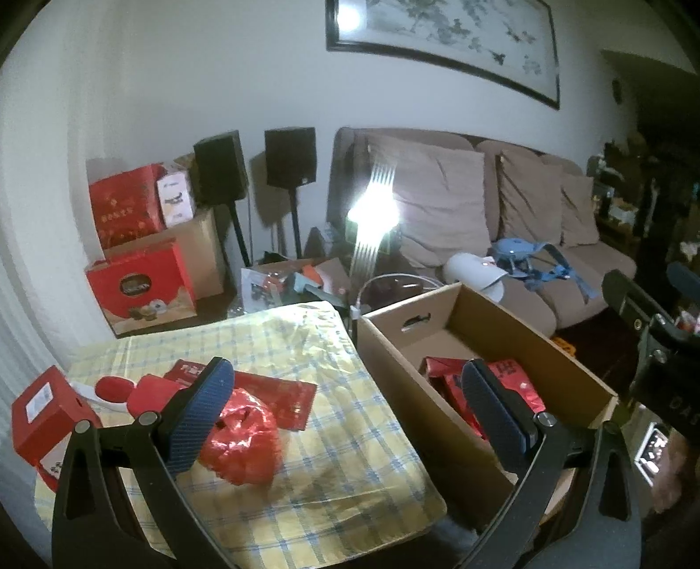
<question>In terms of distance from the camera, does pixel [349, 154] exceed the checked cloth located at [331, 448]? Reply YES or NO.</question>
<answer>YES</answer>
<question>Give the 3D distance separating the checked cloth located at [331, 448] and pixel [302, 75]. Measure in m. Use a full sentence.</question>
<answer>In the real scene, the checked cloth located at [331, 448] and pixel [302, 75] are separated by 1.217 m, point to point.</answer>
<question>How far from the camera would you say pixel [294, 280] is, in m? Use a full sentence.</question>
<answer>The range from the camera to pixel [294, 280] is 0.822 m.</answer>
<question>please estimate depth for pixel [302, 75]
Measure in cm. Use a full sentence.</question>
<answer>Pixel [302, 75] is at a depth of 87.0 cm.</answer>
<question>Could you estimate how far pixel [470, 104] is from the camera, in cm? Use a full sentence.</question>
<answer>Looking through the camera, pixel [470, 104] is about 110.3 cm away.</answer>
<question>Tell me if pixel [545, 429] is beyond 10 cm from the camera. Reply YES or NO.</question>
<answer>NO</answer>
